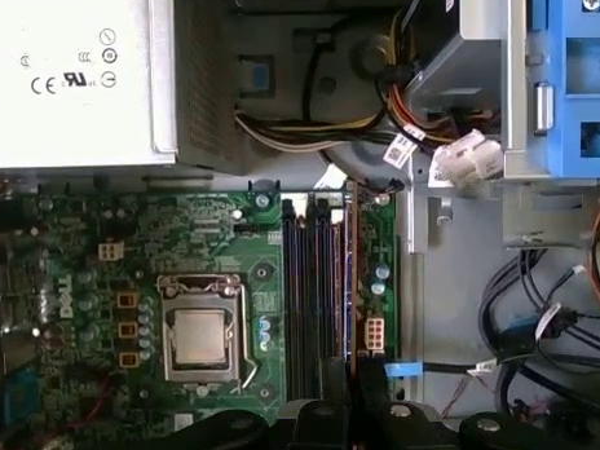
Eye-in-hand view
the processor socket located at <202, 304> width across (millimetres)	50
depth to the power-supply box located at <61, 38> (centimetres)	16
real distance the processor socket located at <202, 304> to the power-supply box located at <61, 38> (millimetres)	183
